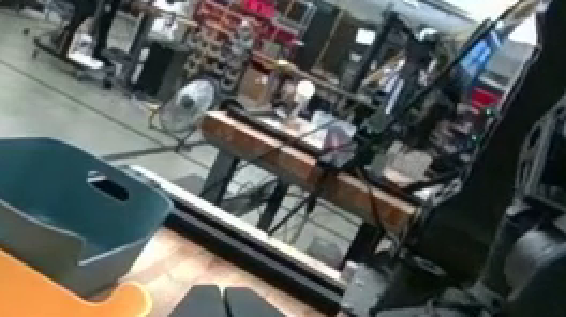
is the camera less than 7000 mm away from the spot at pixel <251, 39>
yes
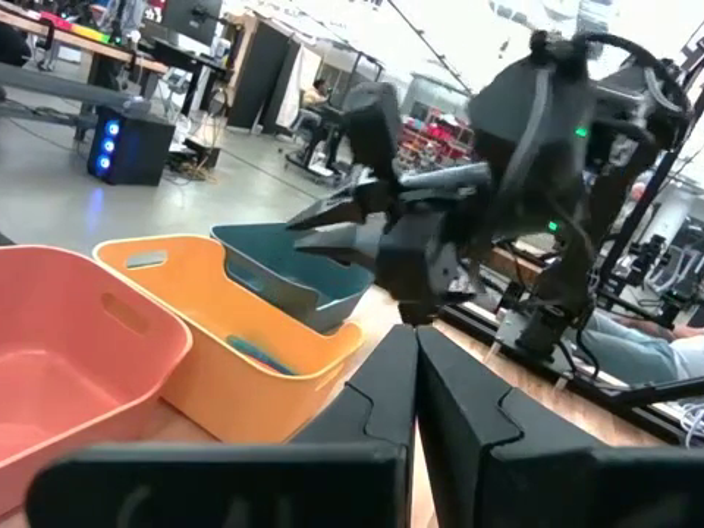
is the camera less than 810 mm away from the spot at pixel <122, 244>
yes
